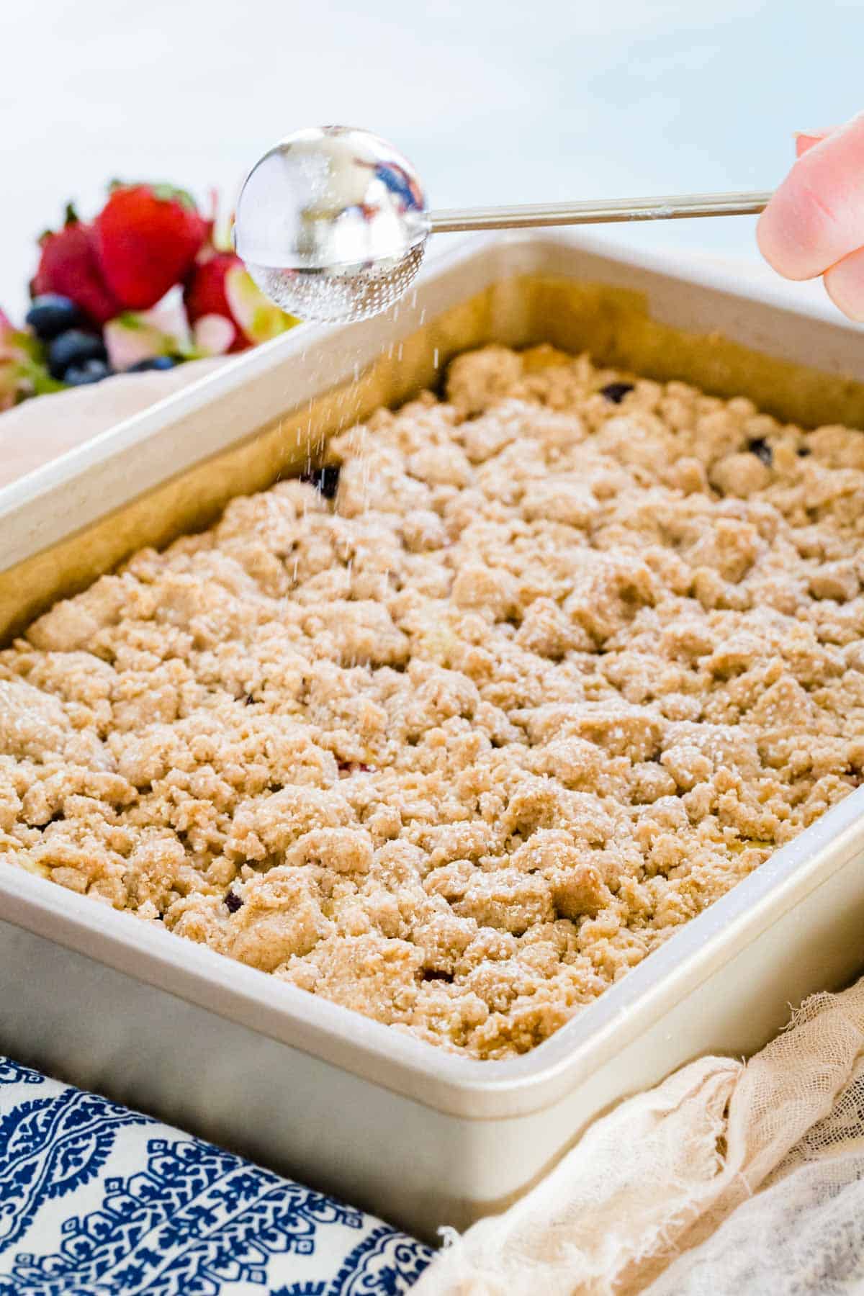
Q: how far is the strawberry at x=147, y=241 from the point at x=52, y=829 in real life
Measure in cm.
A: approx. 25.3 cm
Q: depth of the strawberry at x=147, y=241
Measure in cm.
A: approx. 78.7 cm
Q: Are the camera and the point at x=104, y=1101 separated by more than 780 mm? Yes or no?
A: no
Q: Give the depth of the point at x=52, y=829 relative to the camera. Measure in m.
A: approx. 0.598 m
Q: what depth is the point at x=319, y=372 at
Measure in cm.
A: approx. 72.2 cm
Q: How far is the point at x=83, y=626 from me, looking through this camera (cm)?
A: approx. 65.9 cm
